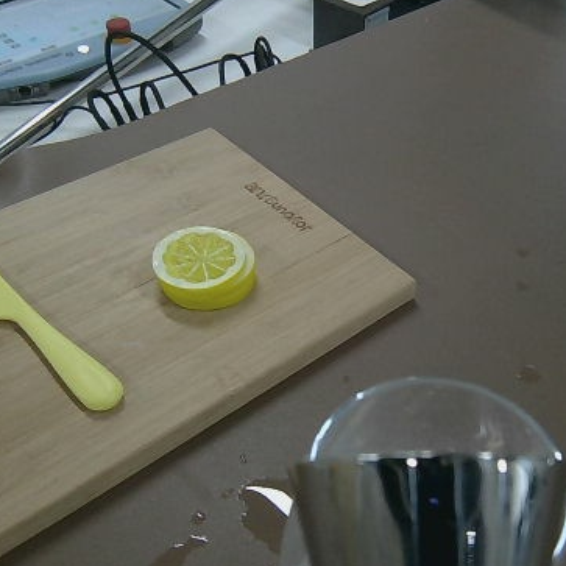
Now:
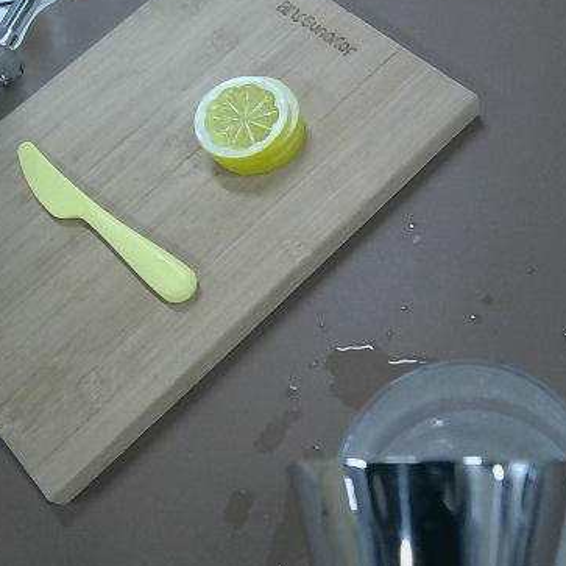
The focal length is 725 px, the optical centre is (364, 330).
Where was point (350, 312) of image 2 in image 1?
[273, 448]
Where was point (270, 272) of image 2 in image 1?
[200, 396]
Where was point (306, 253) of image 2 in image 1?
[239, 384]
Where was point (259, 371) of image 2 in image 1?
[168, 494]
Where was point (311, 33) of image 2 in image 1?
[272, 209]
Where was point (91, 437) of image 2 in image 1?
out of view
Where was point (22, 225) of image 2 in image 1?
out of view
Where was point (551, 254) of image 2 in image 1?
hidden
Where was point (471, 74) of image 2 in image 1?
[409, 266]
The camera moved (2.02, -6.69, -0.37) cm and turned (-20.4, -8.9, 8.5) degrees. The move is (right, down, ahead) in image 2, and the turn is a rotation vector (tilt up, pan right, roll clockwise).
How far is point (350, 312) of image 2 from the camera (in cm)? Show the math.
Match in image 1: (273, 448)
Lens distortion: small
Without the rotation = (273, 448) rotated by (20.4, 8.9, -8.5) degrees = (386, 191)
Disparity in y = 191 - 312 = -121 px
Pixels from centre = 191 - 330 = -139 px
Depth = (focal length * move down - pixels from centre * move ahead) / disparity = (725 * (-6.69) - (-139) * (-0.37)) / (-121) = (-4850.25 - 51.43) / (-121) = -4901.68 / (-121) = 40.5 cm
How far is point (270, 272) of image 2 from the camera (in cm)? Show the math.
Match in image 1: (200, 396)
Lens distortion: small
Without the rotation = (200, 396) rotated by (20.4, 8.9, -8.5) degrees = (305, 151)
Disparity in y = 151 - 272 = -121 px
Pixels from centre = 151 - 330 = -179 px
Depth = (focal length * move down - pixels from centre * move ahead) / disparity = (725 * (-6.69) - (-179) * (-0.37)) / (-121) = (-4850.25 - 66.23) / (-121) = -4916.48 / (-121) = 40.6 cm
